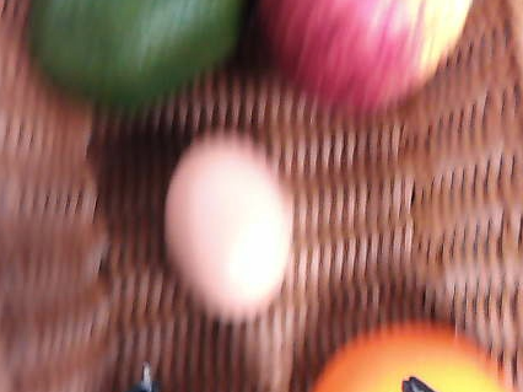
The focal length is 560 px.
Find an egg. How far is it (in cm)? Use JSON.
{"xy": [228, 210], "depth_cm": 18.6}
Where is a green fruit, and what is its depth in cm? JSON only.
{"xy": [119, 35], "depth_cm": 17.1}
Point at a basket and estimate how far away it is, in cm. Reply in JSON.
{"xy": [436, 208], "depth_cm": 22.8}
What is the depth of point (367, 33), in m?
0.170
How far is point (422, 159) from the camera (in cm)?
23.2
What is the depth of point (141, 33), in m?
0.173
